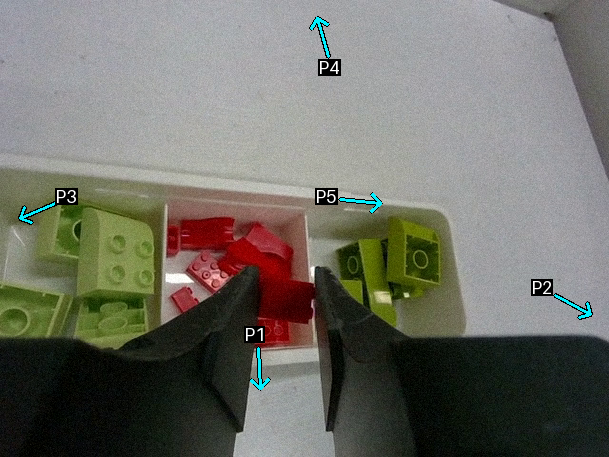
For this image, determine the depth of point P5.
24.8 centimeters
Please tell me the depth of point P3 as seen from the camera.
20.4 centimeters
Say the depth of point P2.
41.5 centimeters
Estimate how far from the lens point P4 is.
35.7 centimeters
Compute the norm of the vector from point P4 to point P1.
33.3 centimeters
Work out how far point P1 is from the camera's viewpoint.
24.2 centimeters
